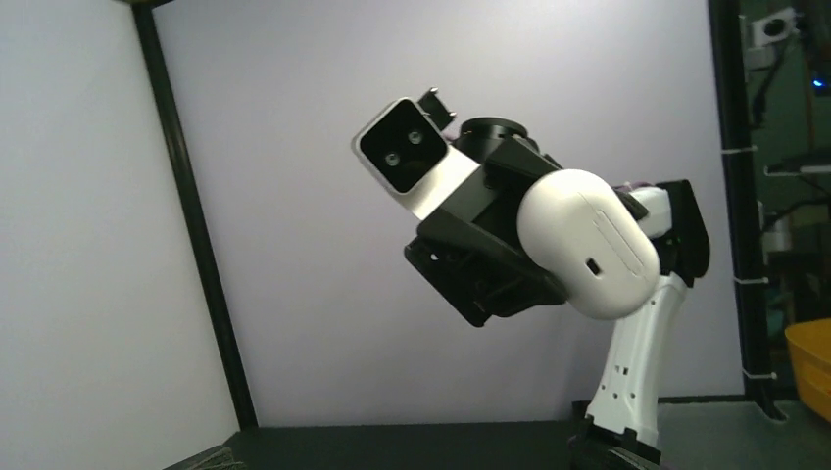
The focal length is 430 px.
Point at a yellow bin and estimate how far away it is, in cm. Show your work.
Position in the image: (808, 335)
Edge pixels: (807, 322), (807, 405)
Size in the image = 405 − 322 = 83 px
Real size ≈ 12.6 cm
Distance = focal length × real size / size in the image = 430 × 12.6 / 83 = 65.3 cm
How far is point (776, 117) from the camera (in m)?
0.612
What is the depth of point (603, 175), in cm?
71.9
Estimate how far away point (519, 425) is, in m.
0.766
